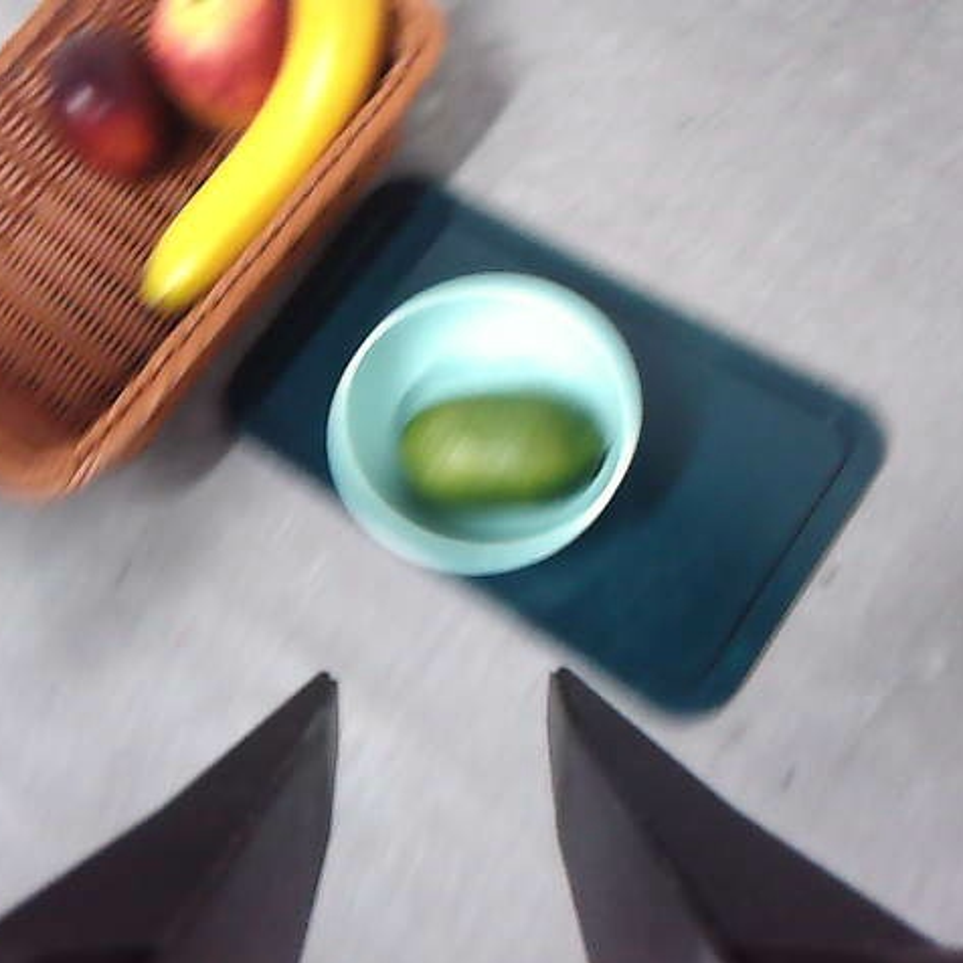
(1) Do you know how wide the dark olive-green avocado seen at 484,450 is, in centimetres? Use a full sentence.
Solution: For the dark olive-green avocado seen at 484,450, the width is 4.3 centimetres.
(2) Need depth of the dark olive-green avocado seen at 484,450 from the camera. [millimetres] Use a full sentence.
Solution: In this image, the depth of the dark olive-green avocado seen at 484,450 is roughly 358 millimetres.
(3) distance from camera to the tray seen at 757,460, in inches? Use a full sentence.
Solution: The camera is separated from the tray seen at 757,460 by 15.5 inches.
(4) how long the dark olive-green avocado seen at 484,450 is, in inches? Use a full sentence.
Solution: The true length of the dark olive-green avocado seen at 484,450, not its pixel size, is 3.3 inches.
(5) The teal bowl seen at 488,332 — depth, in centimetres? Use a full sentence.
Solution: The range from the camera to the teal bowl seen at 488,332 is 38.5 centimetres.
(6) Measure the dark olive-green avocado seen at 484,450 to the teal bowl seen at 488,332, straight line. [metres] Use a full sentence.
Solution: As the crow flies, the dark olive-green avocado seen at 484,450 to the teal bowl seen at 488,332 is 0.057 metres.
